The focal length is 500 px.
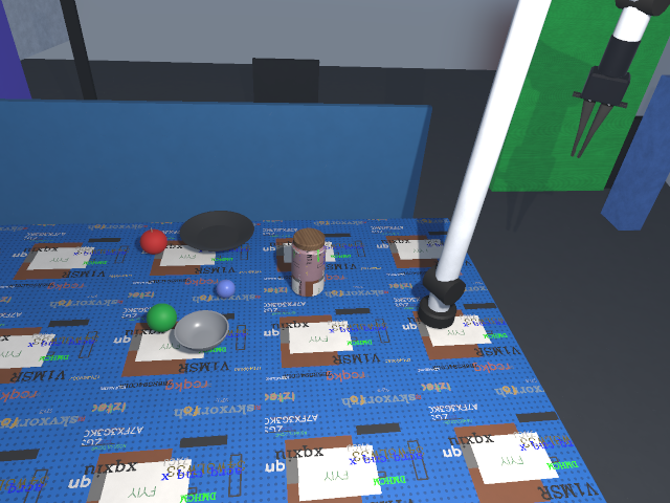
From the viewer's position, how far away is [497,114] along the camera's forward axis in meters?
0.793

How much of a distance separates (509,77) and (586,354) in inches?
69.00

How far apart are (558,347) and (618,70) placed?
1559 mm

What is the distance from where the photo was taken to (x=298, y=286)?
1.071 metres

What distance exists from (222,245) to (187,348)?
0.356 m

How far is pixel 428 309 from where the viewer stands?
102.8cm

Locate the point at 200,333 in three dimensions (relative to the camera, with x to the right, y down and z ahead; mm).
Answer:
(-265, 162, 978)

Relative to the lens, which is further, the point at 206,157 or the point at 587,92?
the point at 206,157

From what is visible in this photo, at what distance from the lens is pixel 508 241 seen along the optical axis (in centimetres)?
280.8

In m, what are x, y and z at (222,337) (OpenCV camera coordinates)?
(-0.212, 0.163, 0.936)

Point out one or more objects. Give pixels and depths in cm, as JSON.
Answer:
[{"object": "bowl", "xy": [201, 330], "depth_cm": 98.5}, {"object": "plate", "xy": [217, 231], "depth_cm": 126.5}, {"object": "jar", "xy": [308, 262], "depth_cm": 102.6}, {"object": "ball", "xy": [161, 318], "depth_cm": 94.6}]

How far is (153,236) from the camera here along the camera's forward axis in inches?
45.15

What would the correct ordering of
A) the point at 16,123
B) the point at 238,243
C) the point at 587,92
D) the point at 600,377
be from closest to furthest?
the point at 587,92 → the point at 238,243 → the point at 16,123 → the point at 600,377

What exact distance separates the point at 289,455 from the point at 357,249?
576 millimetres

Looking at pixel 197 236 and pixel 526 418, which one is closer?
pixel 526 418

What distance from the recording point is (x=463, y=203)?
2.916 ft

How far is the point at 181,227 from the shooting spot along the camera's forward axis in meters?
1.232

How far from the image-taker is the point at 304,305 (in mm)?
1067
